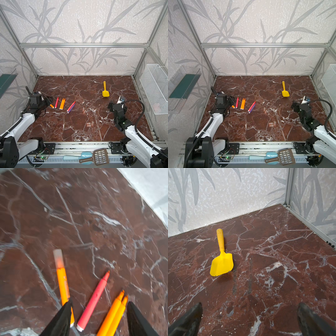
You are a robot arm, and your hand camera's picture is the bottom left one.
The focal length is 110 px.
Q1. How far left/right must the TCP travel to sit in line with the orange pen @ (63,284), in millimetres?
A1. 65 mm to the left to line up with the orange pen @ (63,284).

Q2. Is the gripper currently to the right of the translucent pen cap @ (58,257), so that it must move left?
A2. yes

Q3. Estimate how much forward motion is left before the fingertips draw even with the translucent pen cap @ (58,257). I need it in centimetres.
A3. 11.6 cm from the fingertips.

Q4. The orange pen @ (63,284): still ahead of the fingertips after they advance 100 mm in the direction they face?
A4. no

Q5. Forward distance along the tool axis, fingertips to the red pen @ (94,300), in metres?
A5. That'd be 0.084 m.

